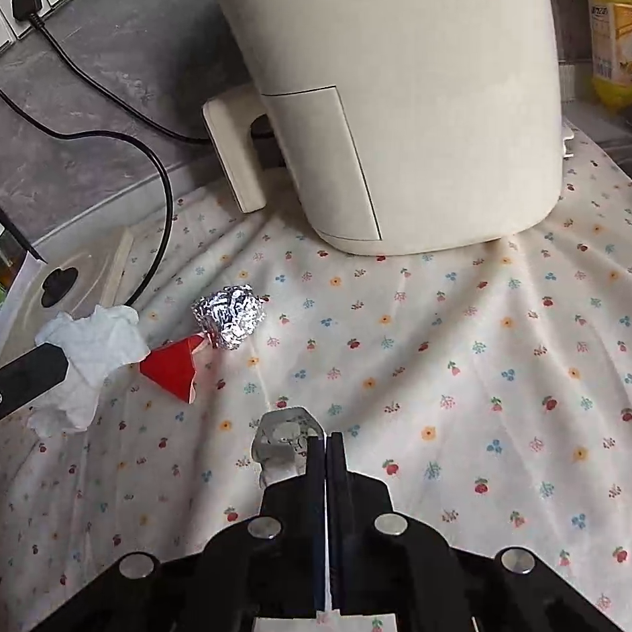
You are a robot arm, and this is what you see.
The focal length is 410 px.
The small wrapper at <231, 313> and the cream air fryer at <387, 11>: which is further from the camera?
the small wrapper
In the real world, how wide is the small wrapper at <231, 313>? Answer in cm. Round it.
4 cm
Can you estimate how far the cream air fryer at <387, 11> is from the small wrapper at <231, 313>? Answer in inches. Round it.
8 in
